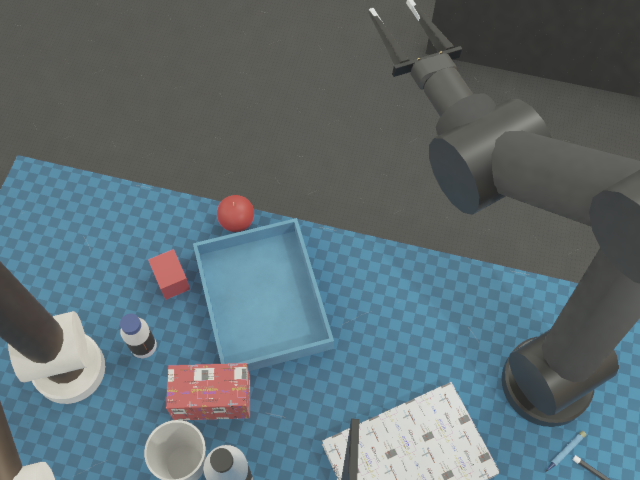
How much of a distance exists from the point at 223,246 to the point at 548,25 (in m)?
1.425

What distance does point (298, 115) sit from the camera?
248.2 centimetres

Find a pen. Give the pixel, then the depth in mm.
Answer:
(566, 450), 1230 mm

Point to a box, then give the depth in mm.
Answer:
(208, 391), 1198 mm

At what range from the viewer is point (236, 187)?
236.8 centimetres

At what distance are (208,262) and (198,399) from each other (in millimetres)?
268

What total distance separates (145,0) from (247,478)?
198.2 centimetres

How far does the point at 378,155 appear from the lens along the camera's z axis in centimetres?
242.0

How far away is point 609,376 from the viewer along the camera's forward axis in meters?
1.172

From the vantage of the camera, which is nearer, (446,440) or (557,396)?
(557,396)

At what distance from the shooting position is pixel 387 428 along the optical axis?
1.226m

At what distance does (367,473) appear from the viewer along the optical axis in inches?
47.10

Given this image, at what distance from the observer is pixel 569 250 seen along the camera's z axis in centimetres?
228.4

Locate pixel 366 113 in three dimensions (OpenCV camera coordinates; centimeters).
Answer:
(14.4, -39.1, 248.7)

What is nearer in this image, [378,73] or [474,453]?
[474,453]

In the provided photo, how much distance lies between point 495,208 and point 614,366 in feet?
3.984

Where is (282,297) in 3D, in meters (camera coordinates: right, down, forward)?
(-0.063, 0.096, 1.345)

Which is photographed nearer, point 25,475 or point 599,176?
point 25,475

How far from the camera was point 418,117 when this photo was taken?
2482mm
